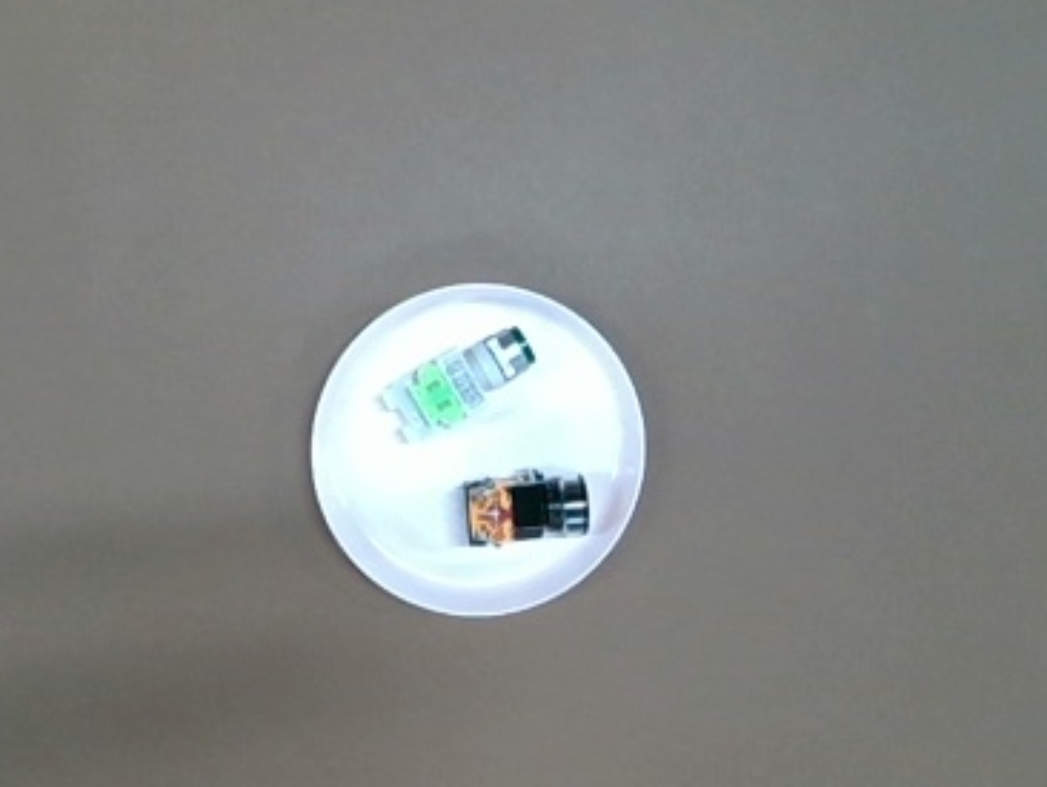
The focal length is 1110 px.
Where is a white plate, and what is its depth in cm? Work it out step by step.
Pixel: (570, 416)
Opposite edges: (313, 449), (642, 449)
Span in the image = 642 - 313 = 329 px
Actual span: about 18.2 cm
Distance from the camera = focal length * actual span / span in the image = 1110 * 18.2 / 329 = 61.4 cm
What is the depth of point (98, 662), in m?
0.638
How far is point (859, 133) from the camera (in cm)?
61.0
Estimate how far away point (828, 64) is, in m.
0.605
